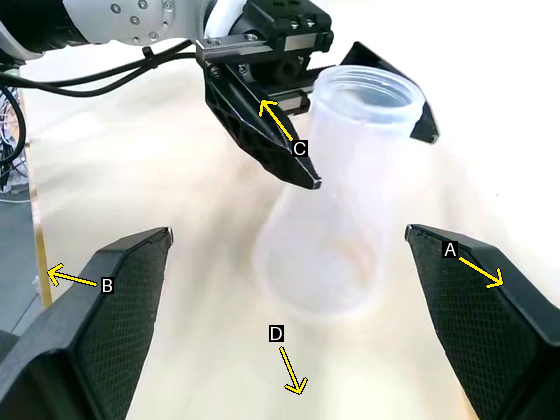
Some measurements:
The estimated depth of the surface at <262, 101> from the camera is 6 in.
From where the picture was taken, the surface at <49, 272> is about 8 in away.
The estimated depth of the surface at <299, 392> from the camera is 7 in.
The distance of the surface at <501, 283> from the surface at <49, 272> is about 9 in.
